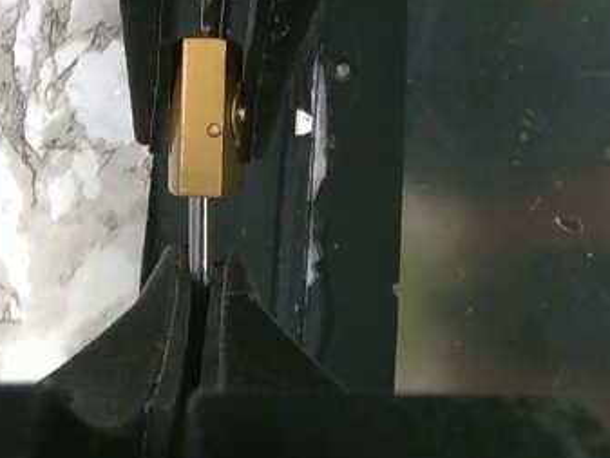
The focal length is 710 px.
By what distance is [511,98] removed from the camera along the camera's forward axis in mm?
495

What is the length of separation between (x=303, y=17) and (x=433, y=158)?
36.7cm

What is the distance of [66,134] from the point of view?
37.0 cm

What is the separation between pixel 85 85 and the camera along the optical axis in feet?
1.231

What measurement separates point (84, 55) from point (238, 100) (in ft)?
0.938

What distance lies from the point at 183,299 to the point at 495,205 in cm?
40.1

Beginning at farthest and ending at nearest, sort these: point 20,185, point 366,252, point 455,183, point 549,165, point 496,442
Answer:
point 549,165 > point 455,183 > point 366,252 > point 20,185 > point 496,442

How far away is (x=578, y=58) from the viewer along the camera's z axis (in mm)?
523

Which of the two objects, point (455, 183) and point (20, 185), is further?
point (455, 183)

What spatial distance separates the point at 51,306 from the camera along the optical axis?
36.3cm

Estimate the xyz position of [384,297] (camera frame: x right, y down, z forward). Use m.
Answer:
(0.048, 0.041, 0.445)

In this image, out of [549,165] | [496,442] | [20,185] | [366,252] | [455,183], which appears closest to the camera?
[496,442]

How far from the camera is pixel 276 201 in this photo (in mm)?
420

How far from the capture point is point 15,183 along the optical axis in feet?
1.174

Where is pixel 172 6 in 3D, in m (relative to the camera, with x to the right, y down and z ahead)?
(-0.021, -0.035, 0.106)

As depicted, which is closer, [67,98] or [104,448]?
[104,448]

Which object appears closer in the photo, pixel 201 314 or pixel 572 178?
pixel 201 314

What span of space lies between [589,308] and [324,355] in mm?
205

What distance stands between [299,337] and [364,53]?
0.181 metres

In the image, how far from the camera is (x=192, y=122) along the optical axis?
11.3cm

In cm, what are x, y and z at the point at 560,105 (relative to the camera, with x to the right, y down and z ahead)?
(17.9, -8.8, 51.3)

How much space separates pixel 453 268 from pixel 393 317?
0.054 meters

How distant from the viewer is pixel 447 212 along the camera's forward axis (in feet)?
1.537
